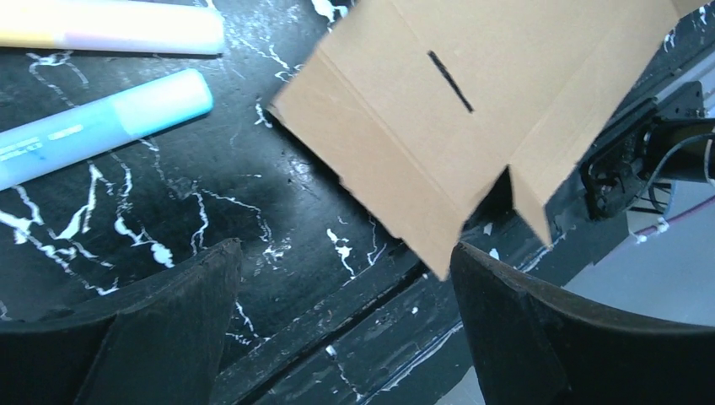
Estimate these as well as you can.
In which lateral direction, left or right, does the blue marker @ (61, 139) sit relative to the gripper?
left
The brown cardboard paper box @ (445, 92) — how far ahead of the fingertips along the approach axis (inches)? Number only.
6.3
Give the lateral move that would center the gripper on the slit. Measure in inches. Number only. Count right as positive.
2.4
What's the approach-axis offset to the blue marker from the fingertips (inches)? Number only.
2.1
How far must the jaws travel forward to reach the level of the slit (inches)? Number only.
6.8
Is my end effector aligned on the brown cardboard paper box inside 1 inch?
No
